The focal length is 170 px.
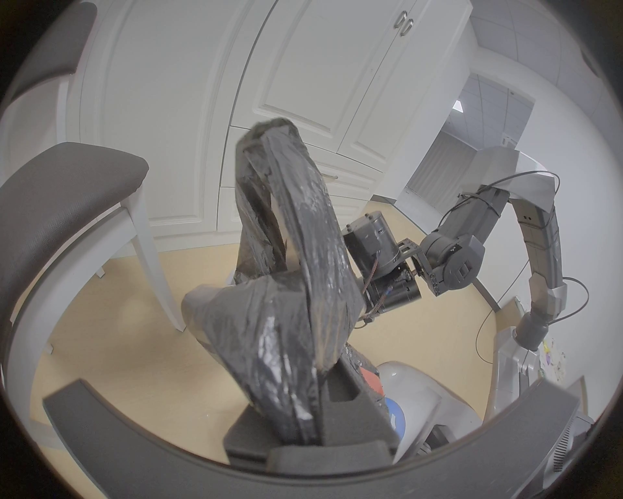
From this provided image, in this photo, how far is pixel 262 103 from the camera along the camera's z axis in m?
0.349

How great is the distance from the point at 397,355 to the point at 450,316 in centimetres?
68.3

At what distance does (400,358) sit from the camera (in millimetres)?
559

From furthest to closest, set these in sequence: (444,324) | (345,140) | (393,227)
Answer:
(393,227) → (444,324) → (345,140)

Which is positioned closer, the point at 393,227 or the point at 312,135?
the point at 312,135

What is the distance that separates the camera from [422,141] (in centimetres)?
169.1

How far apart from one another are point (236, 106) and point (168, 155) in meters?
0.214

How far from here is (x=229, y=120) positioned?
0.340 metres

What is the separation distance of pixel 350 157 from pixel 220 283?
71.1 centimetres

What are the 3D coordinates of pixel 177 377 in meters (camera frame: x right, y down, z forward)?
(-0.329, 0.315, 0.278)

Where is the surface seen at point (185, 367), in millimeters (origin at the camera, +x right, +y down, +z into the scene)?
(-315, 298, 306)

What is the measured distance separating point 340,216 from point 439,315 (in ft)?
2.887

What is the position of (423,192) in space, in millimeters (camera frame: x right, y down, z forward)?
(3446, -1752, 4354)

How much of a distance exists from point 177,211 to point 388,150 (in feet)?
3.056

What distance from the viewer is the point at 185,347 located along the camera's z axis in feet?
1.121

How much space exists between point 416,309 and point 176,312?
3.452 feet

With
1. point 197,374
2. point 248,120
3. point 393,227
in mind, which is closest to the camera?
point 197,374

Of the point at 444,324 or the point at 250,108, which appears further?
the point at 444,324

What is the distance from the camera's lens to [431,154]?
4040mm

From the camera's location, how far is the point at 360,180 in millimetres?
781

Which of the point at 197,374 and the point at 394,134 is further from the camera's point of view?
the point at 394,134

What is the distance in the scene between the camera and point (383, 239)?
18.1cm

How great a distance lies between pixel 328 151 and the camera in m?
0.572
